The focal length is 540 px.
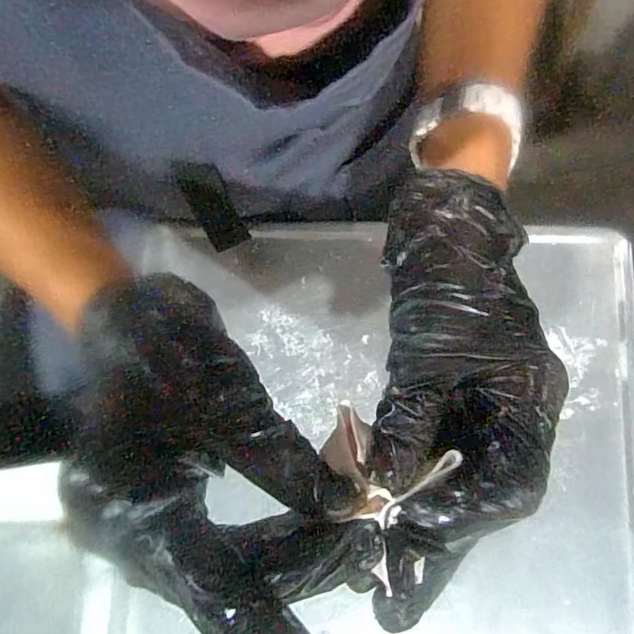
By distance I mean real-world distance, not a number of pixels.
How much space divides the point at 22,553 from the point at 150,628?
0.09 metres

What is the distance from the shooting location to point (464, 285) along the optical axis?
189 millimetres

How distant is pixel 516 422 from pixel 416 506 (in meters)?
0.04

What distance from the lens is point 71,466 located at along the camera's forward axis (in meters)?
0.17

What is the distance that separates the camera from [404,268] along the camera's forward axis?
19.6cm

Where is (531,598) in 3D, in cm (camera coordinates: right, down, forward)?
(13.7, 17.9, 32.5)

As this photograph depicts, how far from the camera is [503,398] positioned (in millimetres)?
176

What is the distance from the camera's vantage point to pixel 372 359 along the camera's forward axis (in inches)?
13.91

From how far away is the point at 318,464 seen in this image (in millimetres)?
171

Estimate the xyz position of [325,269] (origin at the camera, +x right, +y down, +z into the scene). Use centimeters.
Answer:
(0.9, -3.1, 36.5)

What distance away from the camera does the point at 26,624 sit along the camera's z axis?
345 mm

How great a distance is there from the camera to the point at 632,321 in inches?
13.27

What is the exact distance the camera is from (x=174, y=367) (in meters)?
0.20

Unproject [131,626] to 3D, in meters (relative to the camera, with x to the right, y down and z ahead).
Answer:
(-0.108, 0.187, 0.338)
